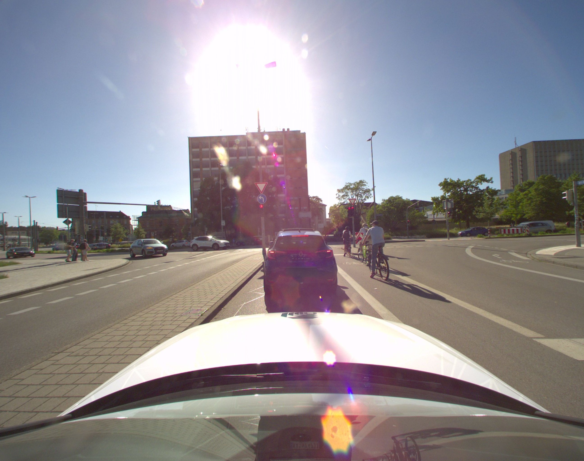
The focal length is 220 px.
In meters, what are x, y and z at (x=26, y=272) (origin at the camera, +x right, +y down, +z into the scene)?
(-15.49, 2.46, 12.56)

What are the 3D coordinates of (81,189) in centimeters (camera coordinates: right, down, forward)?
(-1883, -340, 1915)

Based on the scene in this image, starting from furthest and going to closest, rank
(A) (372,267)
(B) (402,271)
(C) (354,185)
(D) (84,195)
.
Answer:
(C) (354,185) → (D) (84,195) → (B) (402,271) → (A) (372,267)

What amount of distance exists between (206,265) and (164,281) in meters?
3.27

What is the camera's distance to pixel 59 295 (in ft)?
20.3

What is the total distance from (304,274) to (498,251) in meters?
13.4

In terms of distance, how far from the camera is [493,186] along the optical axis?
43.1 metres

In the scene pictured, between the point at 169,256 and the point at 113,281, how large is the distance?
417 inches

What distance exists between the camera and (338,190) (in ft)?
223

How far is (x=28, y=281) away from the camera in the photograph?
868cm

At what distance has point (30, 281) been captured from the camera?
903cm

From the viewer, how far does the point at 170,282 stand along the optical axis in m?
6.97

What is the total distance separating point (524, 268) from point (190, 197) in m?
86.2

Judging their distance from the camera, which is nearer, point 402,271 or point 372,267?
point 372,267

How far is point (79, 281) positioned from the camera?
860cm

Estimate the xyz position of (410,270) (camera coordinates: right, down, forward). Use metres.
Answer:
(4.24, 1.49, 8.11)

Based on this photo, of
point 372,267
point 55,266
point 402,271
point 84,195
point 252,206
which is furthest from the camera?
point 252,206

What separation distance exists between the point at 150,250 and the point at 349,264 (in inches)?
672

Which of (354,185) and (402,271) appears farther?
(354,185)

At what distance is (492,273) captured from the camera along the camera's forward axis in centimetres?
721

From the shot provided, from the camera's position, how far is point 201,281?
641cm

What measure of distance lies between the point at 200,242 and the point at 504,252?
83.1 feet
